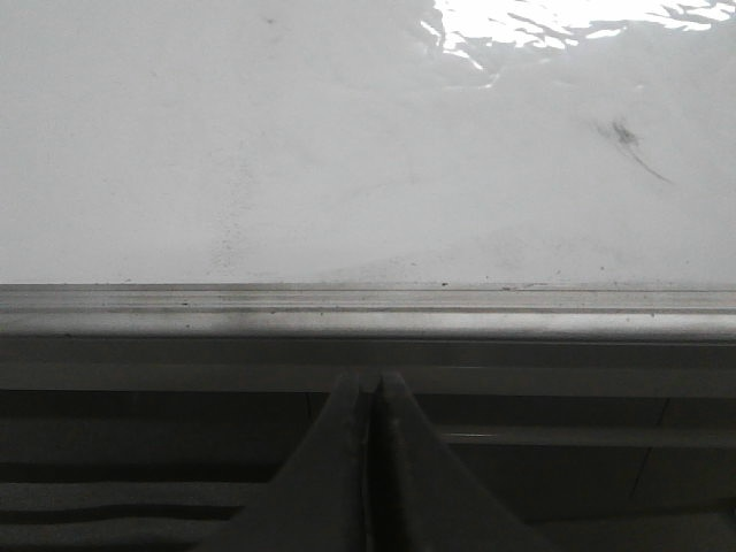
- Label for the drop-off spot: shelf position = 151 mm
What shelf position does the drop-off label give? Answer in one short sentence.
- The label gives a shelf position of 151 mm.
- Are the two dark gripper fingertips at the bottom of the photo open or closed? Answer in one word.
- Closed
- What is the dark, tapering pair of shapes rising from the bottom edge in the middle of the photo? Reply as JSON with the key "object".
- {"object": "gripper fingers"}
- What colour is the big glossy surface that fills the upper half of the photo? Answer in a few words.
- White or pale grey
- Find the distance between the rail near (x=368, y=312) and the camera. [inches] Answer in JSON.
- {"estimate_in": 8.1}
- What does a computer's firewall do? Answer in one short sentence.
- It monitors network traffic and blocks connections that aren't allowed.
